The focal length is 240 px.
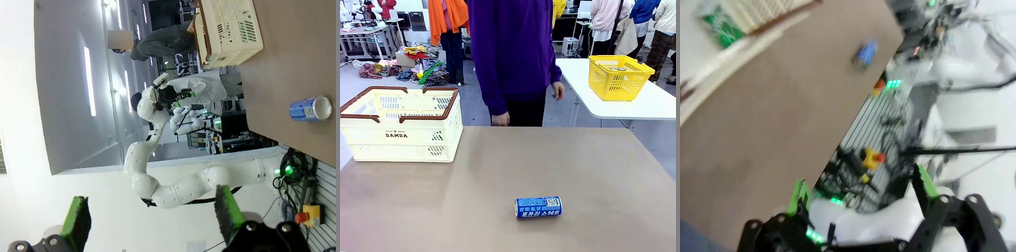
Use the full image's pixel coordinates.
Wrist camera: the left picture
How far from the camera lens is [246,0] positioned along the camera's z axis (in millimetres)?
757

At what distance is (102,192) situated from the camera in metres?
1.97

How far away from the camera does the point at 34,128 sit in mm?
1974

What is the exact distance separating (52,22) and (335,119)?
267.1 cm

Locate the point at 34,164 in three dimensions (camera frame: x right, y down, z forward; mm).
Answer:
(-1270, 373, 2006)

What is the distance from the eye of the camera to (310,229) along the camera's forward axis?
762mm

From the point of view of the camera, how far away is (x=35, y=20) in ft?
6.29

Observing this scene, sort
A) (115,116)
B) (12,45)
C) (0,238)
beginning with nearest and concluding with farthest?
(12,45) < (0,238) < (115,116)

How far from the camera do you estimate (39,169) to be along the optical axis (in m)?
2.00

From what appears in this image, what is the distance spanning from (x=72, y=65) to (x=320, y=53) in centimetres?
271.0

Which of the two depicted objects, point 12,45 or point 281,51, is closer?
point 281,51

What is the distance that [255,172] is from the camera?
0.97 m

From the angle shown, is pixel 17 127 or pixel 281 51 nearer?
pixel 281 51

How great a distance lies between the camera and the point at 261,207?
169.5 centimetres

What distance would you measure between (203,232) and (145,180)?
1.28 m

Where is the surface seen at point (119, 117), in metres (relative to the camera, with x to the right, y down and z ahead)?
(-0.821, -0.149, 4.020)

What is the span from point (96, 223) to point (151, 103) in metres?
1.45
